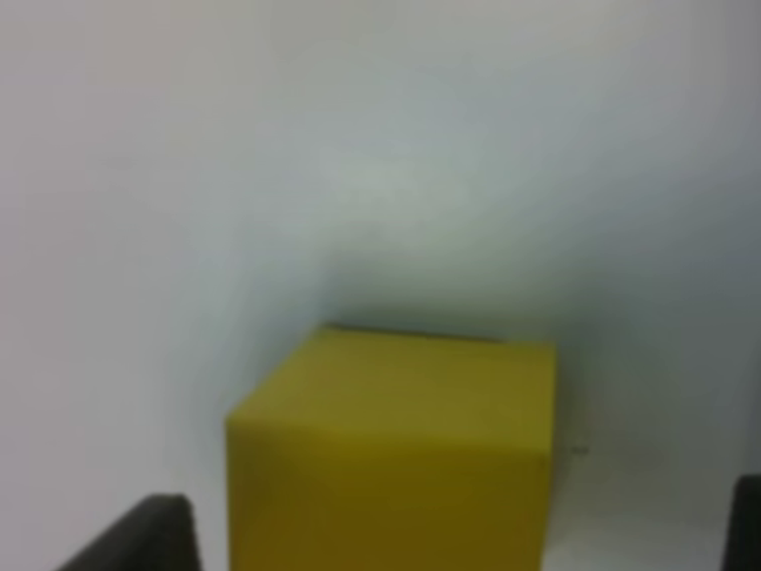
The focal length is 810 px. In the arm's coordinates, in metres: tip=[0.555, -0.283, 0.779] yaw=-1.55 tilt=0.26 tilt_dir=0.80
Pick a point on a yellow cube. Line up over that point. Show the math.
Yellow cube: pixel (401, 481)
Where the gripper would land: (445, 522)
Gap right in the picture ≈ -0.002 m
Gap up in the picture ≈ 0.016 m
Picture right, in the arm's axes = (cos(yaw), sin(yaw)) = (cos(-1.55), sin(-1.55)) = (0.021, -1.000)
Picture up, in the arm's axes = (-sin(yaw), cos(yaw)) = (1.000, 0.021)
Move = gap right × picture right + gap up × picture up = -0.002 × (0.021, -1.000) + 0.016 × (1.000, 0.021) = (0.016, 0.002) m
New position = tip + move = (0.555, -0.283) + (0.016, 0.002) = (0.571, -0.281) m
Length of the move = √(0.016² + 0.002²) = 0.016 m
Lined up to begin with (within 0.02 m)? 0.016 < 0.02, so yes
